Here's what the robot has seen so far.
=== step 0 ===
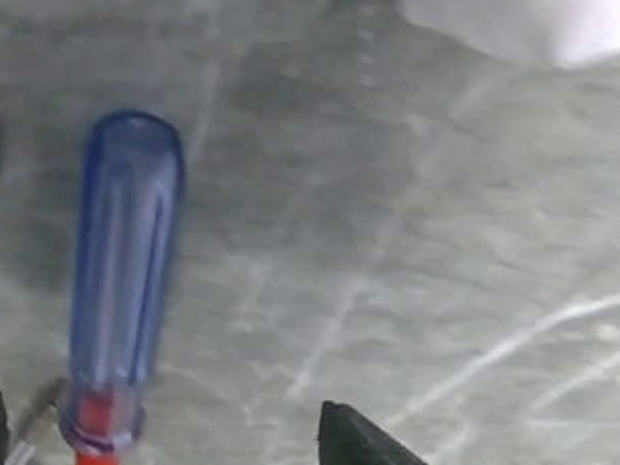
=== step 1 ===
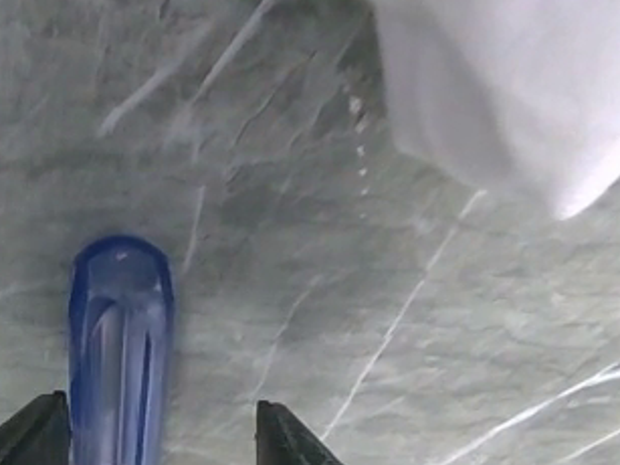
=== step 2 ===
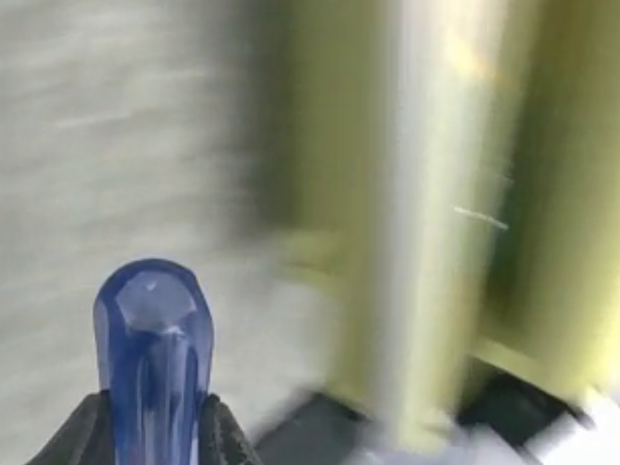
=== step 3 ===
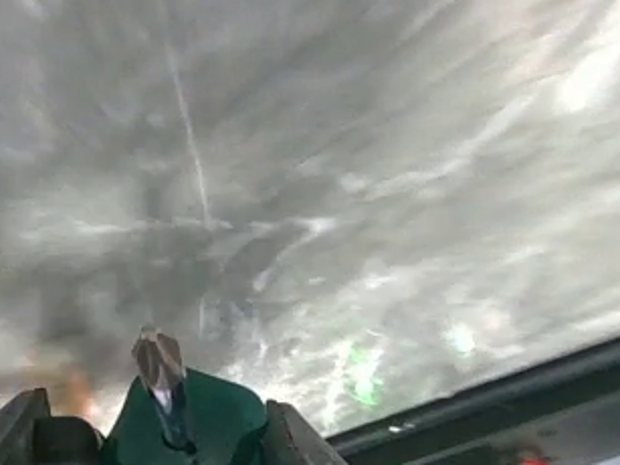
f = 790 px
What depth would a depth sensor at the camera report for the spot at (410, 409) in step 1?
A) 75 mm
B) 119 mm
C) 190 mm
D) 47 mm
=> C
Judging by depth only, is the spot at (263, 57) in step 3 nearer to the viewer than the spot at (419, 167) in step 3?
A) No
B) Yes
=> B
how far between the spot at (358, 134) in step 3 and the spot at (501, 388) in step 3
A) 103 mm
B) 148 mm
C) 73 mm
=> B
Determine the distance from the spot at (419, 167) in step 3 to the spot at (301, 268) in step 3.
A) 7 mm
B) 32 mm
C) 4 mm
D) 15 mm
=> B
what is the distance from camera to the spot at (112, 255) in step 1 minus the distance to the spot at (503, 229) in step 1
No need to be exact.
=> -20 mm.
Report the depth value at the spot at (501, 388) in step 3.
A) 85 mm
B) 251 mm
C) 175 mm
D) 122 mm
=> B
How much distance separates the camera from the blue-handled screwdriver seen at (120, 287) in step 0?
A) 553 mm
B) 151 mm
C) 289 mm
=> B
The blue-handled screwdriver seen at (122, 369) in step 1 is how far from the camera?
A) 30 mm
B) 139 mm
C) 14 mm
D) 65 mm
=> B
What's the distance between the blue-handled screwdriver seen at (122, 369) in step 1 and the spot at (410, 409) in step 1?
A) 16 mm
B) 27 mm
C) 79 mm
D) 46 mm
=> C
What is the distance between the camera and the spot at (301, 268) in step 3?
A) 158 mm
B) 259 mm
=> A
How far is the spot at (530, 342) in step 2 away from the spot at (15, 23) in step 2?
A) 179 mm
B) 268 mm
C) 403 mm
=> B
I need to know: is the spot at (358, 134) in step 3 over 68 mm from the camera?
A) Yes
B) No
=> A
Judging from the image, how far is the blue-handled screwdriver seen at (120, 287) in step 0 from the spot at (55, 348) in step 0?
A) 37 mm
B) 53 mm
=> A
